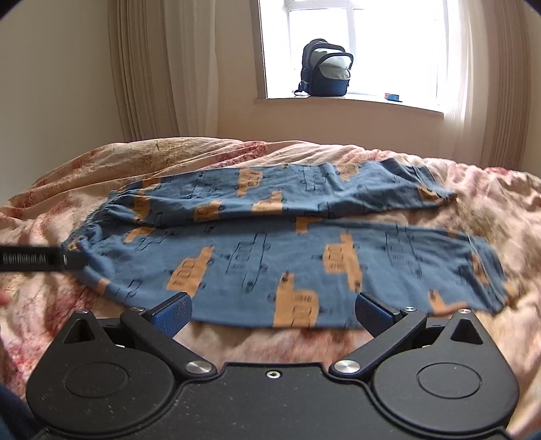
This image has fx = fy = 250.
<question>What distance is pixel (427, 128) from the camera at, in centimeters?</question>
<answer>Roughly 131.5 centimeters.</answer>
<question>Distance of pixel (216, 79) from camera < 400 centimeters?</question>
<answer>Yep.</answer>
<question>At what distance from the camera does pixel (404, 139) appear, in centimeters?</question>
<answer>141.2 centimeters, roughly.</answer>
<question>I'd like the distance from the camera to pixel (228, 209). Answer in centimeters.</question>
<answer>The depth is 36.0 centimeters.</answer>
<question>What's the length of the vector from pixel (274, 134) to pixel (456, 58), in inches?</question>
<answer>approx 53.7 inches</answer>
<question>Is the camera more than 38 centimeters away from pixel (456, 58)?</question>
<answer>Yep.</answer>
